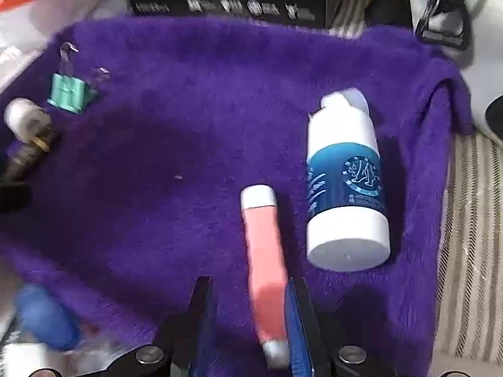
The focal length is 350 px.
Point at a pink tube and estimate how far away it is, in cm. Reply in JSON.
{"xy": [257, 200], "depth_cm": 17.2}
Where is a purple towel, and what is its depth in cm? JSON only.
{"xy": [203, 109], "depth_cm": 23.0}
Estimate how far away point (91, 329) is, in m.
0.158
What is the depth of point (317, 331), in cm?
8.8
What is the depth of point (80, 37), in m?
0.278
